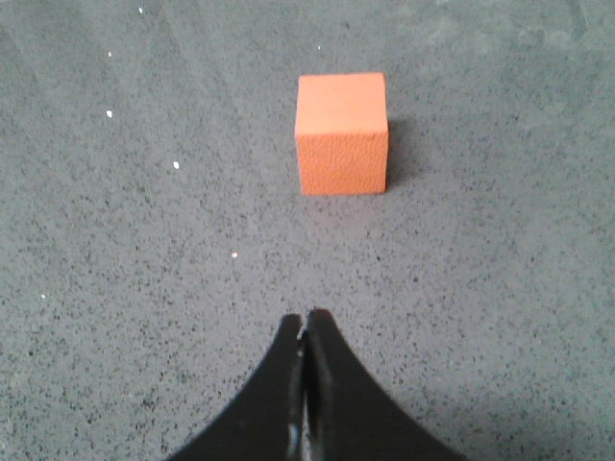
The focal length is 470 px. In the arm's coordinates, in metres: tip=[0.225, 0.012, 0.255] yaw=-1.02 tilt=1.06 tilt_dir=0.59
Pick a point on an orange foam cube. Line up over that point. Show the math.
Orange foam cube: pixel (343, 133)
Going straight down, the gripper lands: below the picture
Gap right in the picture: about 0.015 m
Gap up in the picture: about 0.182 m
Picture right, in the arm's axes = (cos(yaw), sin(yaw)) = (cos(-1.02), sin(-1.02)) = (0.523, -0.852)
Picture up, in the arm's axes = (-sin(yaw), cos(yaw)) = (0.852, 0.523)
Move = gap right * picture right + gap up * picture up = 0.015 * (0.523, -0.852) + 0.182 * (0.852, 0.523) = (0.163, 0.082) m
New position = tip + move = (0.225, 0.012) + (0.163, 0.082) = (0.388, 0.094) m
Length of the move = sqrt(0.163^2 + 0.082^2) = 0.182 m
Already lined up (within 0.02 m)? 0.182 >= 0.02, so no
